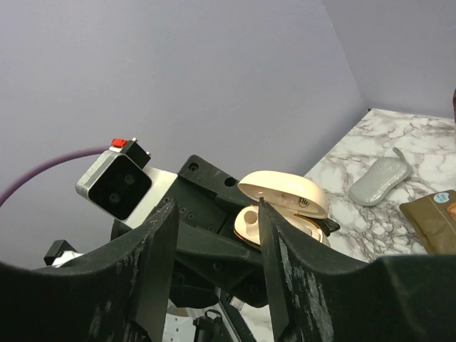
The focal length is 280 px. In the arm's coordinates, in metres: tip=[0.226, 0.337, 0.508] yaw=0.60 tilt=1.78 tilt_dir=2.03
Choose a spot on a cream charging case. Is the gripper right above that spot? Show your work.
Cream charging case: at (293, 195)
Spot straight below the gripper: (238, 231)
Error right in the image ≈ 0.039 m
Error up in the image ≈ -0.005 m (as if seen from straight overhead; perspective puts the point's pixel above the landing spot)
Image right, in the arm's axes = (cos(yaw), sin(yaw)) = (cos(0.60), sin(0.60)) = (0.825, 0.565)
Image up, in the arm's axes = (-sin(yaw), cos(yaw)) = (-0.565, 0.825)
Move = error right · image right + error up · image up = 0.039 · (0.825, 0.565) + (-0.005) · (-0.565, 0.825) = (0.035, 0.018) m
New position = tip + move = (0.226, 0.337) + (0.035, 0.018) = (0.261, 0.355) m
Length of the move = √(0.035² + 0.018²) = 0.039 m
Lined up (within 0.02 m)? 0.039 ≥ 0.02, so no
